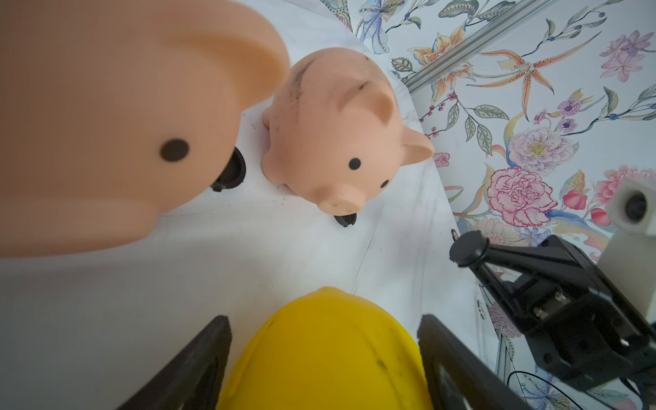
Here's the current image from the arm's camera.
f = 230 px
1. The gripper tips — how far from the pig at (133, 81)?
97 millimetres
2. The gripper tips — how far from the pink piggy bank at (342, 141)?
93 millimetres
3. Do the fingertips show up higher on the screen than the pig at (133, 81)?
no
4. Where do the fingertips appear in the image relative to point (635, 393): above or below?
above
